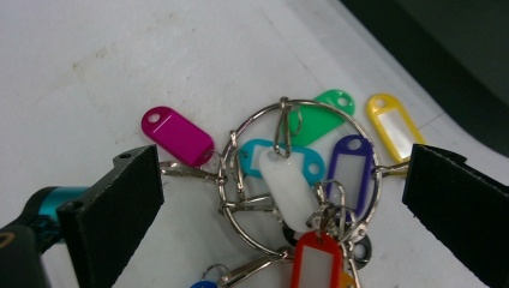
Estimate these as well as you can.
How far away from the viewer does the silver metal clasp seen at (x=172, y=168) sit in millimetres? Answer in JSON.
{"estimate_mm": 144}
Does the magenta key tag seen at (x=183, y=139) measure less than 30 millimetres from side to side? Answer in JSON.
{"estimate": true}
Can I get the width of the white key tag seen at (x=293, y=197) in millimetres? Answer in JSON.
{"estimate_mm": 19}
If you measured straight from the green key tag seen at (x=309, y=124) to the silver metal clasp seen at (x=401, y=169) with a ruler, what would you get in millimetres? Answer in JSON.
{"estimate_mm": 56}
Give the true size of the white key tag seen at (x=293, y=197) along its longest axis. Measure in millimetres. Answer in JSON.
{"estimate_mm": 47}
